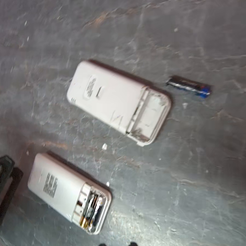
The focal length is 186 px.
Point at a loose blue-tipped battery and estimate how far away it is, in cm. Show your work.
Location: (188, 87)
Opposite edges: (169, 78), (210, 92)
Span in the image = √((210 − 169)² + (92 − 78)²) = 43 px
Real span ≈ 4.3 cm
Depth = focal length × real span / span in the image = 186 × 4.3 / 43 = 18.6 cm
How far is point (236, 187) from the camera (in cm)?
16.9
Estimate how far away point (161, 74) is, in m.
0.207
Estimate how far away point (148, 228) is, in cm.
20.3
